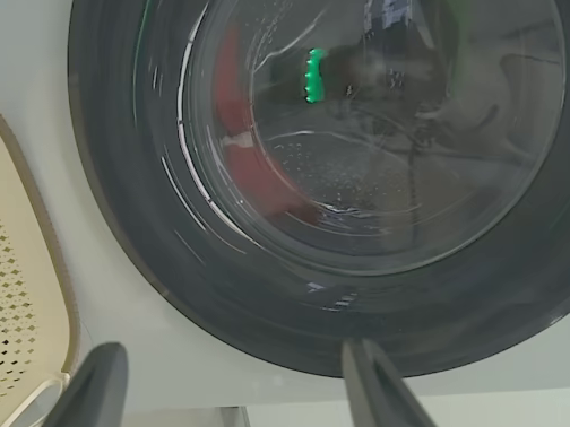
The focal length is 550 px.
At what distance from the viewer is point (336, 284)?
1.577 ft

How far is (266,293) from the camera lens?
478 mm

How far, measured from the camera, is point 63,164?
45.4cm

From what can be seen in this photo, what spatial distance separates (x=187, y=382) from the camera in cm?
52.0

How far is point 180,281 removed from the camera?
463 mm

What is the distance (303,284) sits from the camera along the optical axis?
481 mm

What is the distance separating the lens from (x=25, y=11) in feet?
1.403

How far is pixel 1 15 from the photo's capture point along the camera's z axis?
43.0 cm
